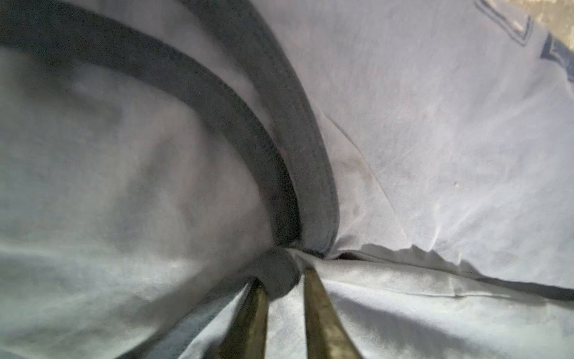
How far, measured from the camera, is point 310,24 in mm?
86

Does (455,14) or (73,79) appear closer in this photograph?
(73,79)

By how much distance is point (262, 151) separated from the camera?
9.1 cm

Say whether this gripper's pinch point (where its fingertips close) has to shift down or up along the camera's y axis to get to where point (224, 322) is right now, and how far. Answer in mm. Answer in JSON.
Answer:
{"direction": "down", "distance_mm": 21}

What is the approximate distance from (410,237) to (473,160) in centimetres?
5.4

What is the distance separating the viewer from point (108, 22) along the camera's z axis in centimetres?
6.7

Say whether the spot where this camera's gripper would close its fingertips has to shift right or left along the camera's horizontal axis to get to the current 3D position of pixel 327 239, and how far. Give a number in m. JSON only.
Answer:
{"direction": "right", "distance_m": 0.021}

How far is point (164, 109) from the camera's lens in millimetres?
78

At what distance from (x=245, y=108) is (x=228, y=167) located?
2.6 centimetres

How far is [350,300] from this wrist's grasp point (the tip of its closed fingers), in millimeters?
47

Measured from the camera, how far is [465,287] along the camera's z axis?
0.404ft

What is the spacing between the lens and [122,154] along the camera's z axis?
0.08 metres

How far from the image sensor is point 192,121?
8.2 centimetres

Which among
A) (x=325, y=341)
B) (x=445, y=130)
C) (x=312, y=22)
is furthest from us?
(x=445, y=130)

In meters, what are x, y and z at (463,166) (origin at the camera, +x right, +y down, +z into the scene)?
(0.100, -0.004, 0.113)

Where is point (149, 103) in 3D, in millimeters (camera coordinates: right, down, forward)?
(-52, -25, 76)

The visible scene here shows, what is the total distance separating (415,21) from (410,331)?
0.17m

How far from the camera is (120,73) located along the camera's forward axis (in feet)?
0.23

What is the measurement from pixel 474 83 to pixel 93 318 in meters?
0.21

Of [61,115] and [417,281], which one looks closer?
[61,115]

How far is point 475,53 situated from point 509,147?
5.7 centimetres

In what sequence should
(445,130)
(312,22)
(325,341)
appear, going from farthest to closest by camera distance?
(445,130) → (312,22) → (325,341)

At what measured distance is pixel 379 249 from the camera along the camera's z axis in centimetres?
11.2

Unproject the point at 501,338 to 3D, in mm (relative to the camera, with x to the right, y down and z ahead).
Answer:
(151, 108, 141)

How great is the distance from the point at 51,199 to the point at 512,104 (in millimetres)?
221

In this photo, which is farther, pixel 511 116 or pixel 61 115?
pixel 511 116

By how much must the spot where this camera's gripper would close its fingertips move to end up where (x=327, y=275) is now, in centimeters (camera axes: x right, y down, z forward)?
(2.2, -0.3, 0.8)
